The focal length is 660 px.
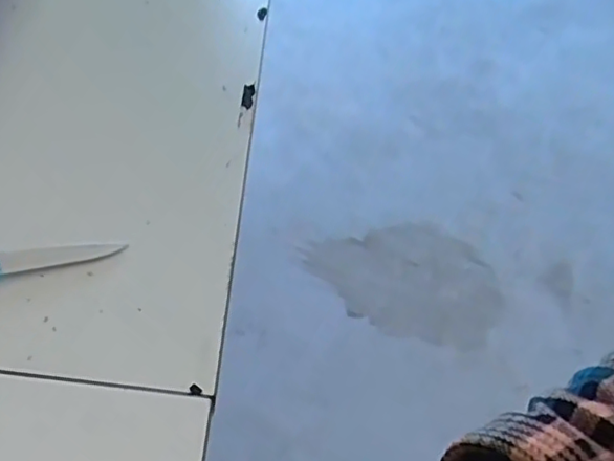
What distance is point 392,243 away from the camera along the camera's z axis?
5.252 feet

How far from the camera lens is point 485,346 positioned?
1390mm

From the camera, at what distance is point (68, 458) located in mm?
330

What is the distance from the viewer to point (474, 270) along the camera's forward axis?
1.56 meters

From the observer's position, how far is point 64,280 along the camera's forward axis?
417mm

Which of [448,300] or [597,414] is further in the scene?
[448,300]

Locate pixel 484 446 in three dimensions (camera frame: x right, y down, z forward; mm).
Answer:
(84, 105, 324)

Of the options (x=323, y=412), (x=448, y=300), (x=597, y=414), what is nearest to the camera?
(x=597, y=414)

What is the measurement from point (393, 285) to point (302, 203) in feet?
0.97

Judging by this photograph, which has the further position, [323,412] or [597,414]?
[323,412]

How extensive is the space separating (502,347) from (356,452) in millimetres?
397

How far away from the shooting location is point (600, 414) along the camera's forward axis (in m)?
0.34

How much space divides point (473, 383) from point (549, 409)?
1.03 m

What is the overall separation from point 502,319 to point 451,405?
253 mm

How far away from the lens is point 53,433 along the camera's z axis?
1.112 ft

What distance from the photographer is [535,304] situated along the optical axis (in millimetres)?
1504

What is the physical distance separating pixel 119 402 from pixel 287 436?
0.86 meters

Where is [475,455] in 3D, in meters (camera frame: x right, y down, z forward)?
(0.080, 0.109, 0.323)

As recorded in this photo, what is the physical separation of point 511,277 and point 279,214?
0.56 meters

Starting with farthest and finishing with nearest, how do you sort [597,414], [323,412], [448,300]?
[448,300], [323,412], [597,414]

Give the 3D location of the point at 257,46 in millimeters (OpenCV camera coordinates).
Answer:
(-162, -573, 2087)

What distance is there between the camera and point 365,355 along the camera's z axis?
135.9 centimetres
